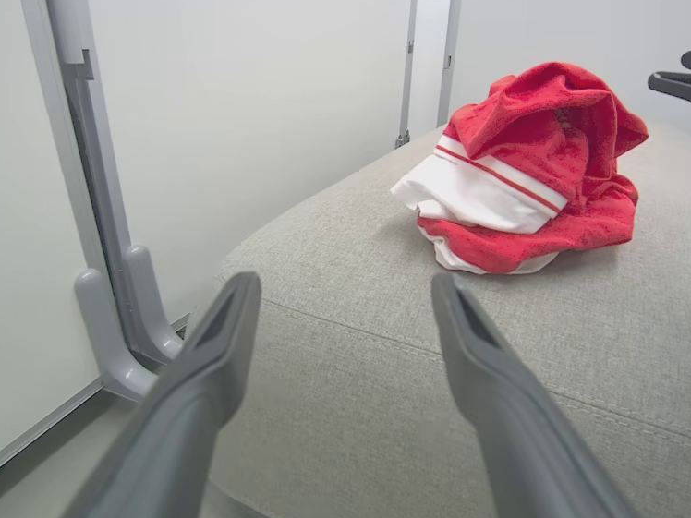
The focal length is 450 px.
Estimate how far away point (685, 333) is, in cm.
28.8
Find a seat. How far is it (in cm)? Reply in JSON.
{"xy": [647, 352], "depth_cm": 27.9}
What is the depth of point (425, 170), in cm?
37.9
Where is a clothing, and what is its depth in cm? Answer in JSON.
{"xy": [534, 165], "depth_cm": 32.1}
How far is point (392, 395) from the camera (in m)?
0.306
